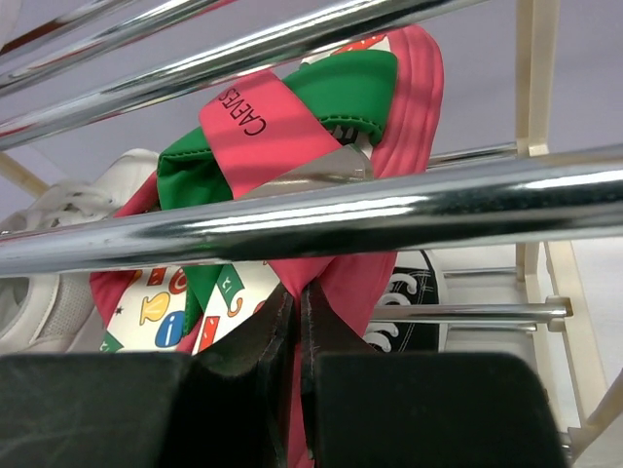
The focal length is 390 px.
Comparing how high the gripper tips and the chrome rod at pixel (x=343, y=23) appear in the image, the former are lower.
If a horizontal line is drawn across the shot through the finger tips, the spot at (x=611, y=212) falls above it.
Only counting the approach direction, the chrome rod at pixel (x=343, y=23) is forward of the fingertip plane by 1.0 cm.
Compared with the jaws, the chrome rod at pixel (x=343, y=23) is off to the right.
